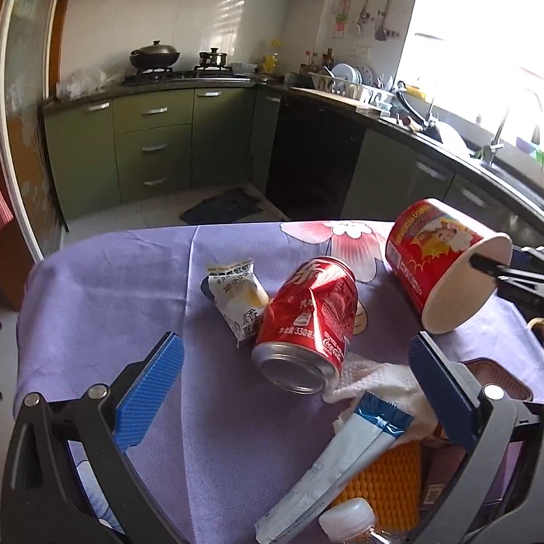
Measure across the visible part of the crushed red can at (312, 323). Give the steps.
Real span ≈ 7.3 cm
Endpoints: (265, 309), (351, 336)
Apparent span = sqrt((351 - 265)^2 + (336 - 309)^2) = 90 px
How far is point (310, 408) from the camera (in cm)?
19.1
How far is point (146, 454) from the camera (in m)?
0.133
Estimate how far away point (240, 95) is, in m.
1.389
